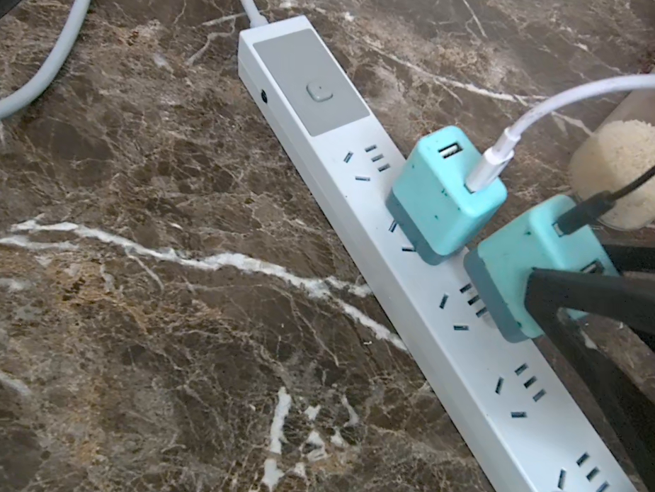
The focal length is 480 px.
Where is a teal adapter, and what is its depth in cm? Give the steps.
Location: (520, 268)
Edge pixels: (486, 301), (596, 236)
Apparent span = sqrt((596 - 486)^2 + (301 - 236)^2) = 128 px
Physical span ≈ 4.7 cm
Distance from the camera = focal length * physical span / apparent span = 480 * 4.7 / 128 = 17.6 cm
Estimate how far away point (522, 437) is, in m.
0.201
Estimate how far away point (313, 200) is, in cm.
26.4
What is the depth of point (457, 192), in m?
0.190
